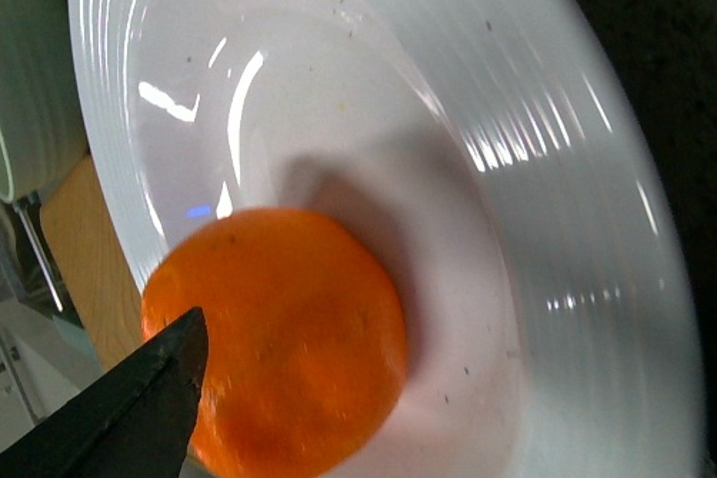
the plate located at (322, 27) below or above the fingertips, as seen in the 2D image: above
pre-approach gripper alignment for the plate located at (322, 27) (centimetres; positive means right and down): -2.2, -3.7
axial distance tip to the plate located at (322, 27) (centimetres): 6.1
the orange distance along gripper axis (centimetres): 1.4
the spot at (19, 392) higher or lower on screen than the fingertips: lower
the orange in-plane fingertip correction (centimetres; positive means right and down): -2.5, 2.5
